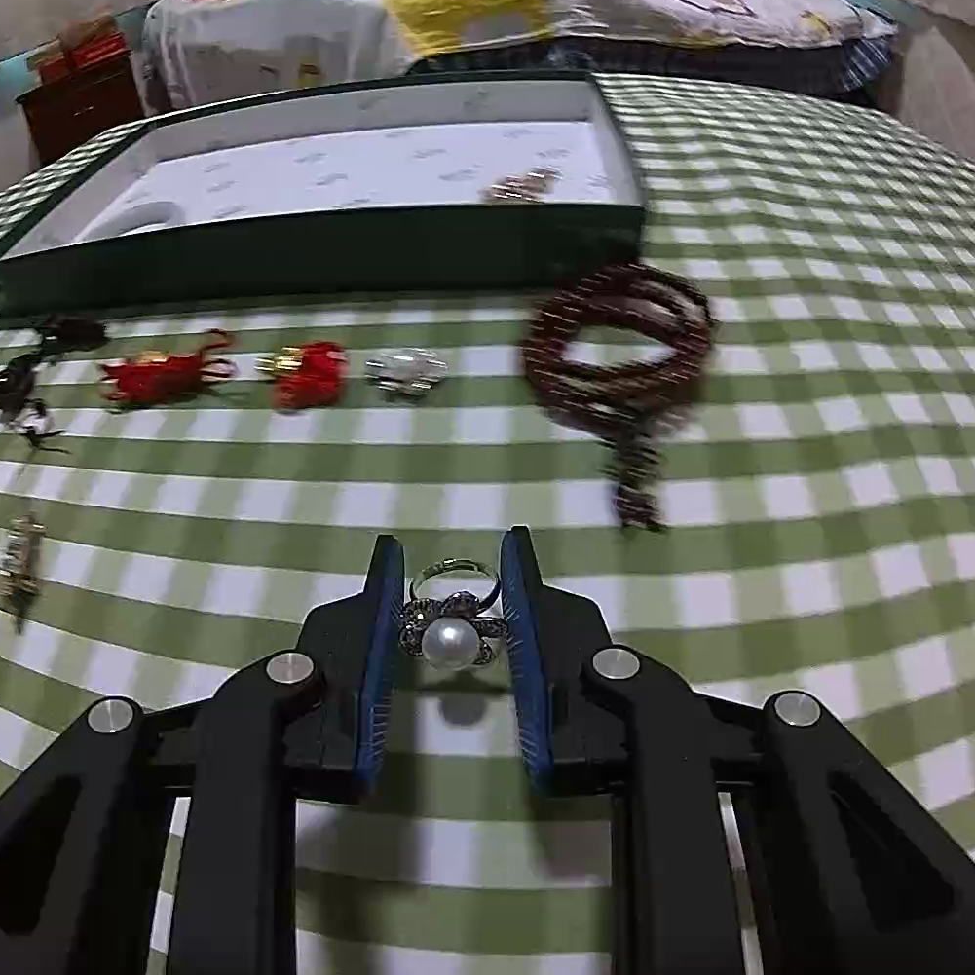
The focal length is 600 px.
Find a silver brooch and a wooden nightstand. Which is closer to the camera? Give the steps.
Silver brooch: at (409, 368), depth ≈ 18.8 cm
Wooden nightstand: at (76, 103), depth ≈ 164.6 cm
Comparison: 18.8 < 164.6
Closer: silver brooch
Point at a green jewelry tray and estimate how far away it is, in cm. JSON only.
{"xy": [310, 259], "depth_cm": 21.9}
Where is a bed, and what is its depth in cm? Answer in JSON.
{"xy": [495, 6], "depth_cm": 59.3}
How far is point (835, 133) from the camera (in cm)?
35.7
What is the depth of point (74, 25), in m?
1.60
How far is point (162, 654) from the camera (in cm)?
12.7
